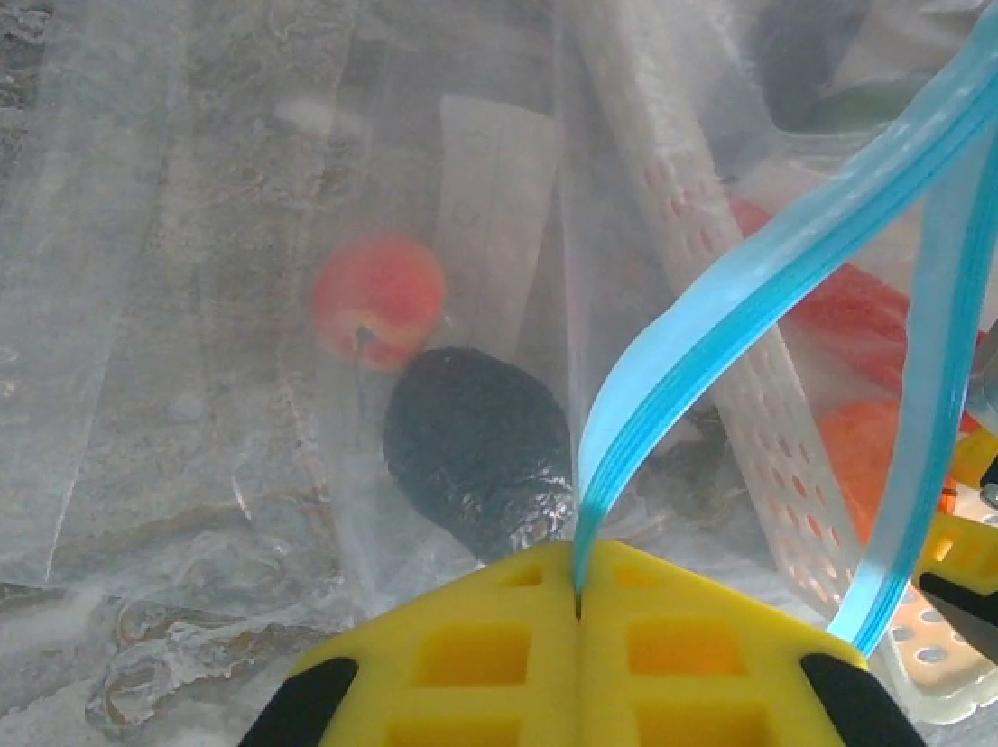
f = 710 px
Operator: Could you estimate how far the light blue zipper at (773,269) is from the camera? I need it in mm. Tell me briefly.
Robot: 86 millimeters from the camera.
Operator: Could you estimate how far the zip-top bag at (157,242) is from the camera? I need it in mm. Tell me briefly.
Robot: 248 millimeters from the camera.
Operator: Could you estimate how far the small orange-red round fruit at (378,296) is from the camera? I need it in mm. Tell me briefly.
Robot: 262 millimeters from the camera.
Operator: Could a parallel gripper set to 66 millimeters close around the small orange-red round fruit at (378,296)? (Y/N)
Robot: Y
